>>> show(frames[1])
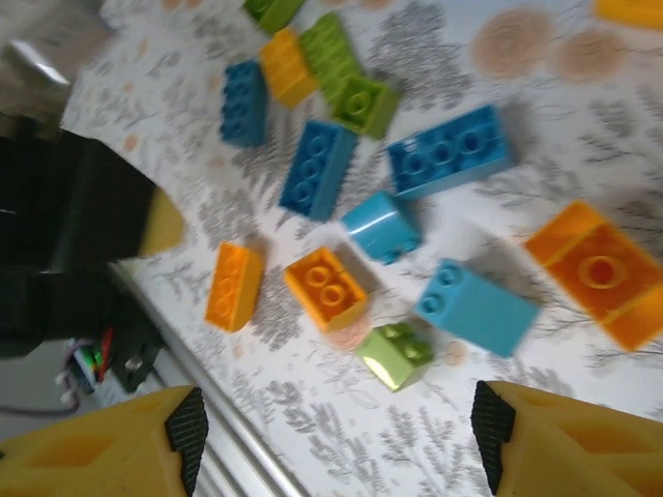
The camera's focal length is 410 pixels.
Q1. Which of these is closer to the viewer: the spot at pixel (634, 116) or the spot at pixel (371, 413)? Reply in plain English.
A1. The spot at pixel (634, 116) is nearer.

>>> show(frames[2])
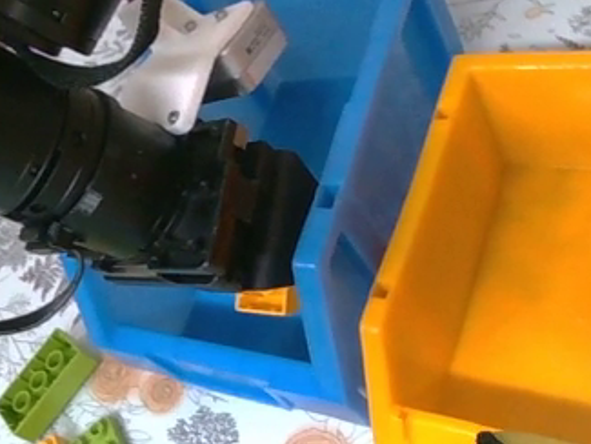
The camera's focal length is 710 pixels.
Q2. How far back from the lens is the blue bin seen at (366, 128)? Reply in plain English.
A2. Estimated at 11.9 inches.

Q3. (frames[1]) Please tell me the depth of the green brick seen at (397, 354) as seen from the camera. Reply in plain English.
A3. That's 8.5 inches.

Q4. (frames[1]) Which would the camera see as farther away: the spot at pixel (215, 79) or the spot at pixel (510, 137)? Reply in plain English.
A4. The spot at pixel (215, 79) is deeper.

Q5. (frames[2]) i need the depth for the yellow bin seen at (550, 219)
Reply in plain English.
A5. Estimated at 14.3 inches.

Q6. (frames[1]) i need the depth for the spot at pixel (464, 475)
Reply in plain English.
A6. It's about 8.7 inches away.

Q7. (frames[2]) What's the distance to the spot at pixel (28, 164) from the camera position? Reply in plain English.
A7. Looks like 8.8 inches.

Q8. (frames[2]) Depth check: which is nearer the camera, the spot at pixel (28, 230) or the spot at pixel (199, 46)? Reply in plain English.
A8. It's the spot at pixel (28, 230).

